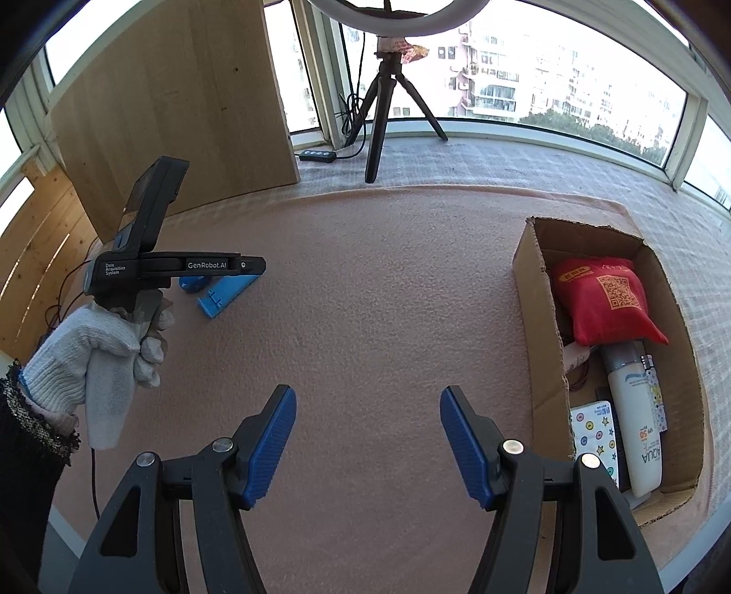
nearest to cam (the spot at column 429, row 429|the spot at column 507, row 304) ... the spot at column 429, row 429
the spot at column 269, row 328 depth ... 259 millimetres
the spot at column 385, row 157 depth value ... 402 millimetres
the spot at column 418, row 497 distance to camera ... 171 millimetres
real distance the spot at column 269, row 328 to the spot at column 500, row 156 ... 447 millimetres
